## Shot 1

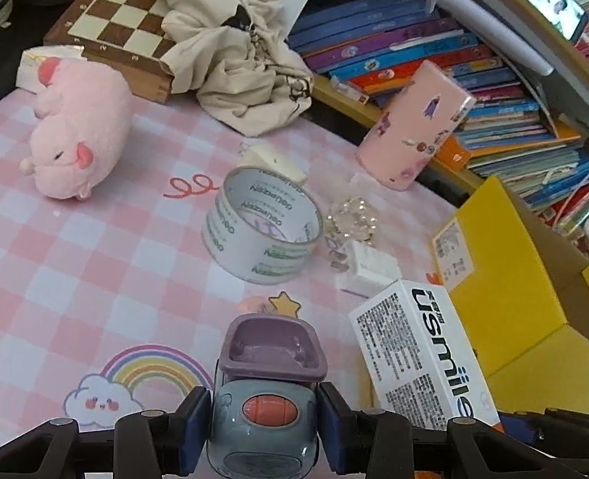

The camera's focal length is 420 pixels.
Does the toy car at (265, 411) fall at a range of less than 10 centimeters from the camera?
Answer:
nope
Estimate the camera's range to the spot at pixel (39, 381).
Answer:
about 17.4 centimeters
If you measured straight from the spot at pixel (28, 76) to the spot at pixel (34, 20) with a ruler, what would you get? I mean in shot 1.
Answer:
about 9.0 centimeters
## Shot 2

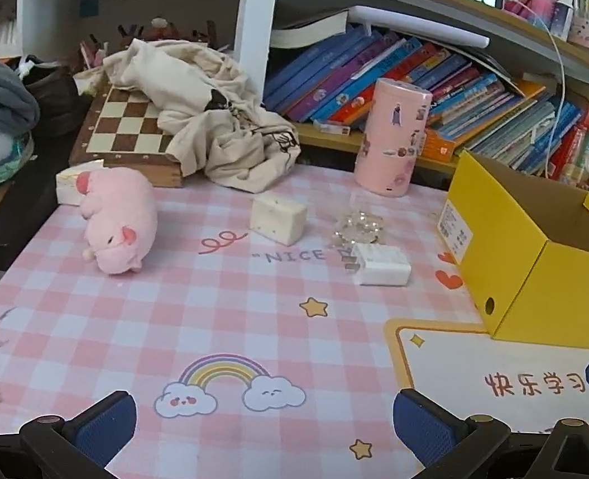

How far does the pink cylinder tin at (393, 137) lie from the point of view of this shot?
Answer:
about 56.1 centimeters
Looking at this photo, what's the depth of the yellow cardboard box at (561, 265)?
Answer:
about 32.4 centimeters
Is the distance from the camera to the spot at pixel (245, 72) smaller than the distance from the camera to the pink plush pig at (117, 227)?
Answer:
nope
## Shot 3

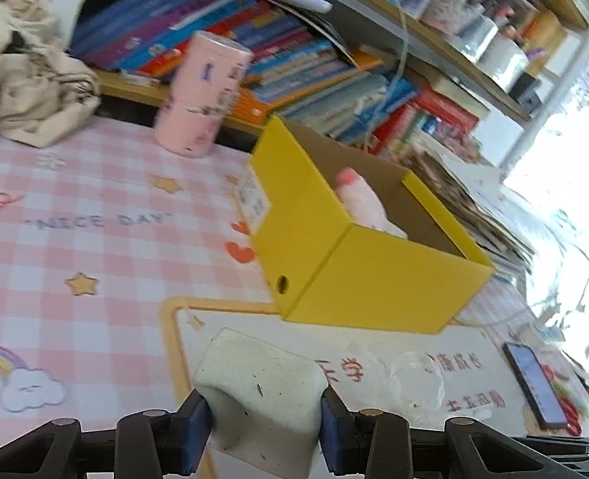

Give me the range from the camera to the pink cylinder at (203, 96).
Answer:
about 50.5 centimeters
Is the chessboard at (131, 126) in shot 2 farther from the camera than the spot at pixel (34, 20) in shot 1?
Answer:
yep
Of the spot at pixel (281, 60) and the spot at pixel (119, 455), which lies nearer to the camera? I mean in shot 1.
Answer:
the spot at pixel (119, 455)
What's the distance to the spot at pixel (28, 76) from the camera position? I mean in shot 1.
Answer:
about 31.4 centimeters
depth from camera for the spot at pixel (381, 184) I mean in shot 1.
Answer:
about 53.0 centimeters
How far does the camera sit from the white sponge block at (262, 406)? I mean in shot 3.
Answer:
about 12.0 centimeters
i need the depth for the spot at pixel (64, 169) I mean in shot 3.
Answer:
about 39.9 centimeters
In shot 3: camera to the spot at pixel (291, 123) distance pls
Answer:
about 49.0 centimeters
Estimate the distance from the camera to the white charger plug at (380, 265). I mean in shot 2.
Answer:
about 40.2 centimeters
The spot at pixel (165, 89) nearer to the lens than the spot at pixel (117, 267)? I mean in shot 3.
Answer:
nope
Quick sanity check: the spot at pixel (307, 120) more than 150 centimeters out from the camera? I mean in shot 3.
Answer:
nope
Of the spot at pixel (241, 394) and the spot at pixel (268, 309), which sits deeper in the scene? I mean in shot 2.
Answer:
the spot at pixel (268, 309)
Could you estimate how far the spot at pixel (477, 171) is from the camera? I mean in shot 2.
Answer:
about 45.1 centimeters
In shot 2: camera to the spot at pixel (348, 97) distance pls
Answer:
about 68.6 centimeters
